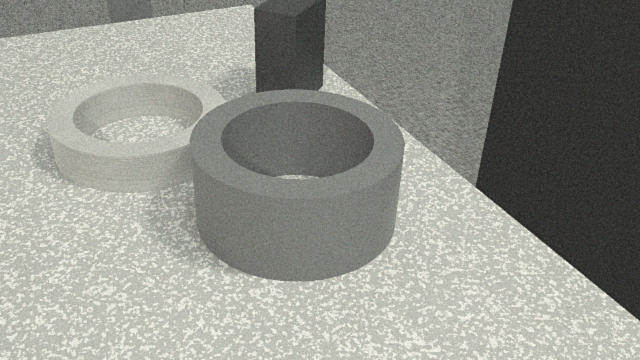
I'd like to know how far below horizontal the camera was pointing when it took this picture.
~34°
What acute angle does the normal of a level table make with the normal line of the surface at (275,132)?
~90°
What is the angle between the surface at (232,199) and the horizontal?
~90°
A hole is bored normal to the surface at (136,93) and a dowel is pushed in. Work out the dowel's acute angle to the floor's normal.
~90°
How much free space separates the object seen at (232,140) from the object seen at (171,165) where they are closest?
~13mm
